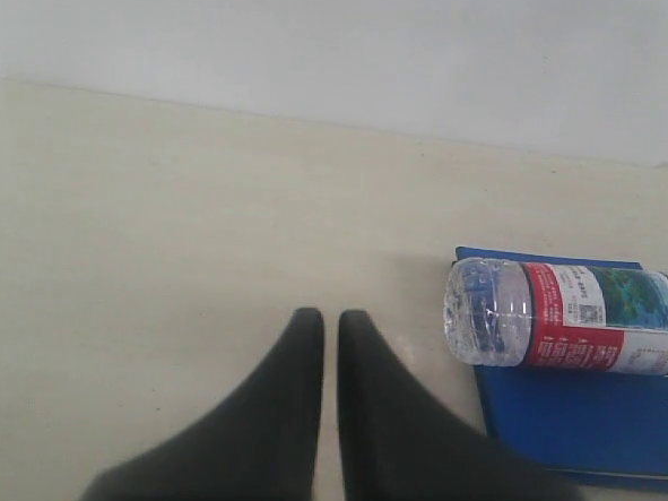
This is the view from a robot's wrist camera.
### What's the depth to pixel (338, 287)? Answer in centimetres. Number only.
42.7

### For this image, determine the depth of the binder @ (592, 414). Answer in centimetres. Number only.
32.8

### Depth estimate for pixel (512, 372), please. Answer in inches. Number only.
13.8

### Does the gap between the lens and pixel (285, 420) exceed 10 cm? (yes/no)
no

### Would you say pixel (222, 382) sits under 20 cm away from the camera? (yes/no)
no

